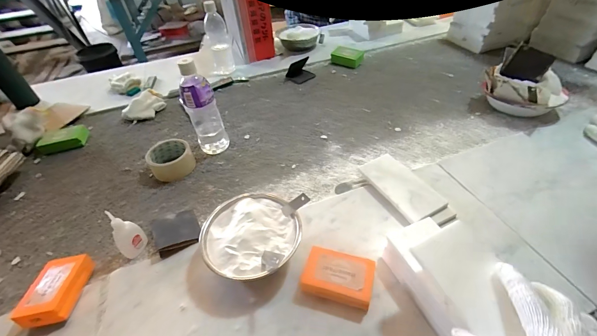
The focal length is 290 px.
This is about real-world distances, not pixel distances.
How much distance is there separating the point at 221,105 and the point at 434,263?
0.667 metres

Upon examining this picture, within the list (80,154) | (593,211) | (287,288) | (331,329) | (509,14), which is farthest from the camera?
(509,14)

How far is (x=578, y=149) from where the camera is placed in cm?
58.0

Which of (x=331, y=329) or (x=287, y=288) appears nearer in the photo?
(x=331, y=329)

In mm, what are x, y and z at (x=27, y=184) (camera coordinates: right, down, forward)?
(-580, 36, 612)

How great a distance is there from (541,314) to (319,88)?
71.5cm

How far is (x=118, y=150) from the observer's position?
0.682 m

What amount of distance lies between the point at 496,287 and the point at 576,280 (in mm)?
194

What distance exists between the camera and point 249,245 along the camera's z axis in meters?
0.406

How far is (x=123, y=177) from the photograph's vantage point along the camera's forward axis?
0.612 metres

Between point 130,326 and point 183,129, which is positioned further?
point 183,129

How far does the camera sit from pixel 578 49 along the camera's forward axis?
34.12 inches

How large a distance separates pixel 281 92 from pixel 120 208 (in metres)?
0.516

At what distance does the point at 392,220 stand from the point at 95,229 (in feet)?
1.724

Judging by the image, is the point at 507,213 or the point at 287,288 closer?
the point at 287,288

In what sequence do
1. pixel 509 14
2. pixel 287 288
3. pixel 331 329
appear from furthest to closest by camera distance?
pixel 509 14 > pixel 287 288 > pixel 331 329

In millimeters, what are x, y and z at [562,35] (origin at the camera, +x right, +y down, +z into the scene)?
(826, -414, 893)

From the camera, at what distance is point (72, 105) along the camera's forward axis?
0.830m

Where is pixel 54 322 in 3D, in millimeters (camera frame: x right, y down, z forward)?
(-329, 208, 385)

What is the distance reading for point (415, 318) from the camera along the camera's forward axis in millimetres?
367

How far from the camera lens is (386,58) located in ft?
3.158

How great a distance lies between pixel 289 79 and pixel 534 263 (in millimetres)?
736

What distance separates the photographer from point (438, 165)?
1.892ft
